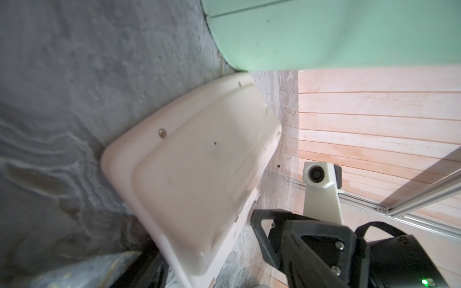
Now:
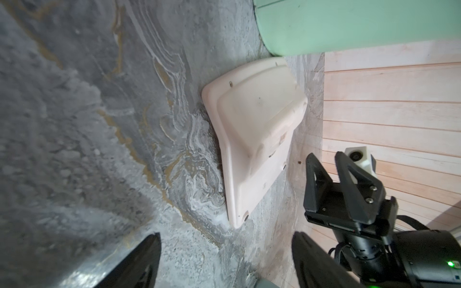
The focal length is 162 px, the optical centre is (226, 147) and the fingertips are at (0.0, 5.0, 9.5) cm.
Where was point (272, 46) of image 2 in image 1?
[236, 63]
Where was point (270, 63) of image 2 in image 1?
[230, 84]
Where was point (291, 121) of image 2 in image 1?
[262, 164]
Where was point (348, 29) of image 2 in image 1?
[337, 52]
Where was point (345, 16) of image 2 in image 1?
[334, 38]
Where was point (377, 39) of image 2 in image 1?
[371, 63]
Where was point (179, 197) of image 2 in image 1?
out of view
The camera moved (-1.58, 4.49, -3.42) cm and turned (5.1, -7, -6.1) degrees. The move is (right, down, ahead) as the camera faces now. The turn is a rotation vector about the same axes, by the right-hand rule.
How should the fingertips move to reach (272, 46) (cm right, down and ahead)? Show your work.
In image 1: (236, 63)
Lens distortion: small
With the camera's turn undone = (236, 63) rotated by (-5.1, 7, 6.1) degrees = (263, 82)
Parallax in y = 82 − 46 = 36 px
Pixels from centre = 82 − 147 = -65 px
Depth = (focal length × move down − pixels from centre × move ahead) / parallax = (162 × 4.49 − (-65) × (-3.42)) / 36 = (727.38 − 222.3) / 36 = 505.08 / 36 = 14.0 cm
Right of the camera ≈ 4.0 cm
Down from the camera ≈ -8.2 cm
Offset = (right, down, depth) − fingertips = (4.0, -8.2, 14.0) − (0.0, 5.0, 9.5) = (4.0, -13.2, 4.5) cm
If I closed now, would that point be between the fingertips? no
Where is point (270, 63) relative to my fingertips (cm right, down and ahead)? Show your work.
In image 1: (230, 84)
Lens distortion: small
With the camera's turn undone = (230, 84) rotated by (-5.1, 7, 6.1) degrees = (255, 101)
Parallax in y = 101 − 63 = 38 px
Pixels from centre = 101 − 147 = -46 px
Depth = (focal length × move down − pixels from centre × move ahead) / parallax = (162 × 4.49 − (-46) × (-3.42)) / 38 = (727.38 − 157.32) / 38 = 570.06 / 38 = 15.0 cm
Right of the camera ≈ 4.1 cm
Down from the camera ≈ -7.3 cm
Offset = (right, down, depth) − fingertips = (4.1, -7.3, 15.0) − (0.0, 5.0, 9.5) = (4.1, -12.3, 5.5) cm
If I closed now, would that point be between the fingertips? no
